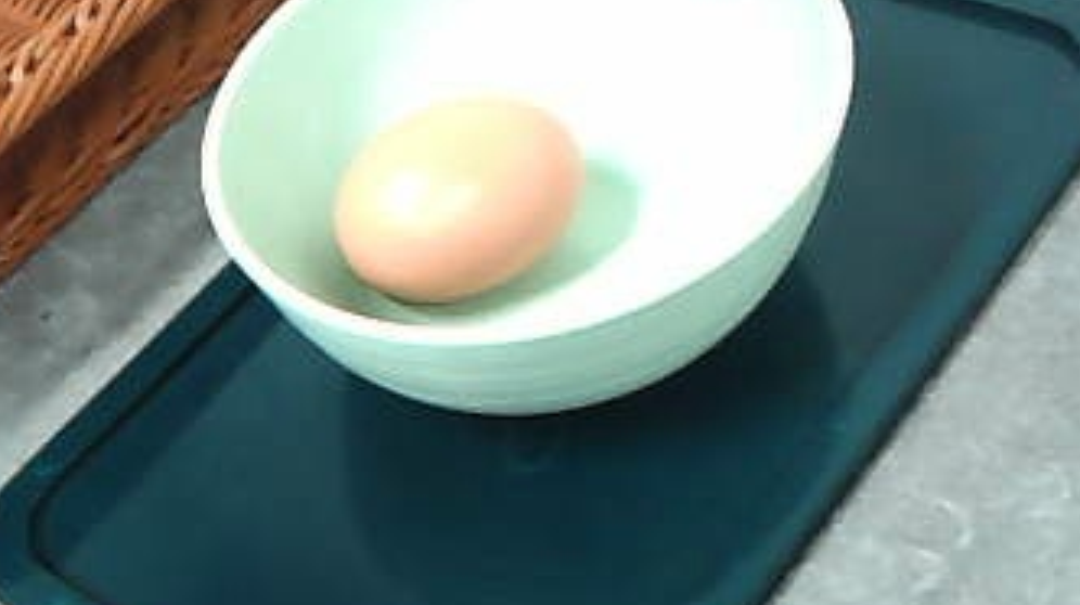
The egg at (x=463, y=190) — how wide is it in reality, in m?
0.057 meters
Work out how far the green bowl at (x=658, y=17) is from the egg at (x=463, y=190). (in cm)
6.6 centimeters
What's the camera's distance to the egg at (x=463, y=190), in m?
0.314 meters
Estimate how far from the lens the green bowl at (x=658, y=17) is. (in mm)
336 millimeters
